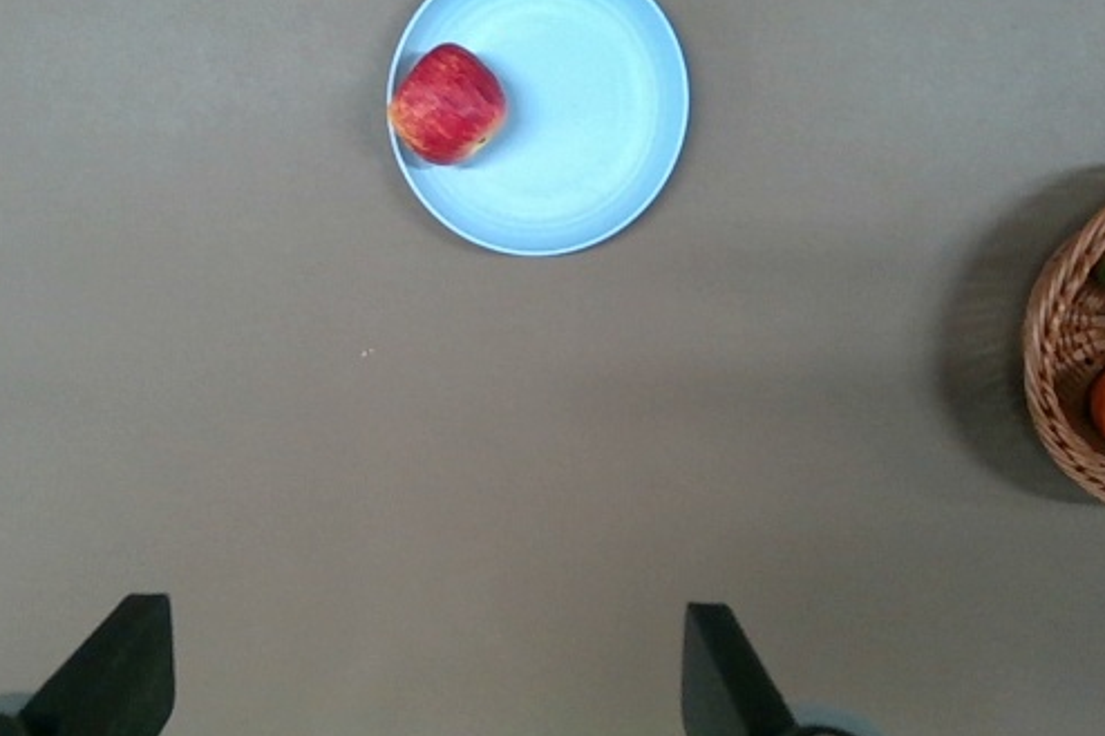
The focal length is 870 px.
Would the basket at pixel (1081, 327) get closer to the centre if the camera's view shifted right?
yes
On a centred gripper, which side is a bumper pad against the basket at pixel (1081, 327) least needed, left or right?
left
